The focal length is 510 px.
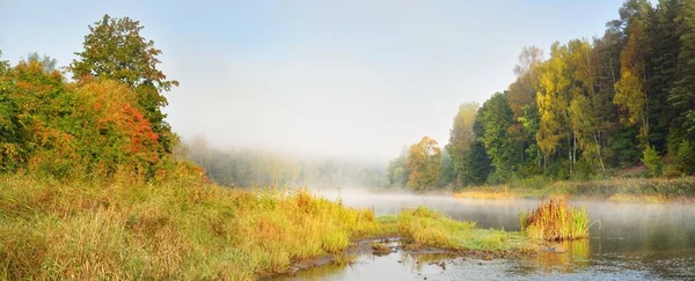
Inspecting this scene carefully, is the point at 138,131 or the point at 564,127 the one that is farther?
the point at 564,127

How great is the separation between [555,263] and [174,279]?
1051cm

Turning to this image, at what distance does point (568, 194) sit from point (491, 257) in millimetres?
37429

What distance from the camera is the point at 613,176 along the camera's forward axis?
51312mm

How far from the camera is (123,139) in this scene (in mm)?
24172

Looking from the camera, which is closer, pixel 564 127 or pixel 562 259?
pixel 562 259

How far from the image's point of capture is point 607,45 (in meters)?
60.9

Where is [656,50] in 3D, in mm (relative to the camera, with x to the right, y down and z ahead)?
(32843, -9613, 54156)

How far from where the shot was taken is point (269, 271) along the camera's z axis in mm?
12906

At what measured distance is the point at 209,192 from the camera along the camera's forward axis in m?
16.1

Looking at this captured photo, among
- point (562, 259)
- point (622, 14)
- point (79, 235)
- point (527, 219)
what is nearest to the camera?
point (79, 235)

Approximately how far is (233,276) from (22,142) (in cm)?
1112

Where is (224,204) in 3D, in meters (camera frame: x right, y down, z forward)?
(-3.83, 1.98, 15.79)

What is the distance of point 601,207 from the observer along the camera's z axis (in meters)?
38.3

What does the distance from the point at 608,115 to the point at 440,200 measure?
22.6 metres

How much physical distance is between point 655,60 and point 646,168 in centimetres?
1178

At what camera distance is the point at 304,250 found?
1496 centimetres

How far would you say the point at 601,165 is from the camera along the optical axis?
53875 mm

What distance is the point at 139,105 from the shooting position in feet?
105

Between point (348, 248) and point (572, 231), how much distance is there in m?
9.11

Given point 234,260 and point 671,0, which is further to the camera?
point 671,0

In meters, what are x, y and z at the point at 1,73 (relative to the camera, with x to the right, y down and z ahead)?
(-13.07, -2.54, 19.23)

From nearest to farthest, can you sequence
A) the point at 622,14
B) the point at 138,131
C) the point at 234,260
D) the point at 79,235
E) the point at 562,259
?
1. the point at 79,235
2. the point at 234,260
3. the point at 562,259
4. the point at 138,131
5. the point at 622,14
